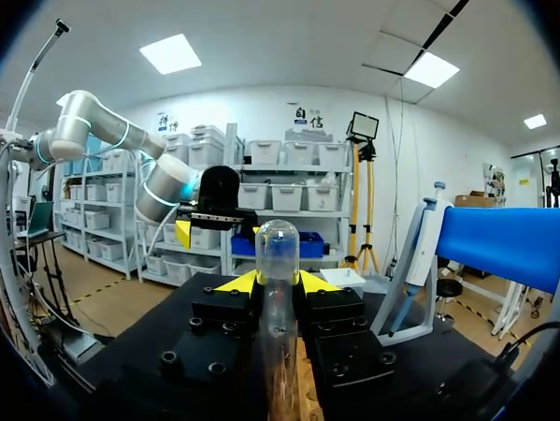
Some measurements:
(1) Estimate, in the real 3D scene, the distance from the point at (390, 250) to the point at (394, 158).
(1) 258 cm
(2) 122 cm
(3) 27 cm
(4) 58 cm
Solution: 2
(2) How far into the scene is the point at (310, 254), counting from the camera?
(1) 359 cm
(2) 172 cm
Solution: 2
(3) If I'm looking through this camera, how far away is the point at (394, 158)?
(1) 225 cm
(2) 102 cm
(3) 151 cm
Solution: 1
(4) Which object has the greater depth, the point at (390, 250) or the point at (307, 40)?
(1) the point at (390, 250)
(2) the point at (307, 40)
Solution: 1
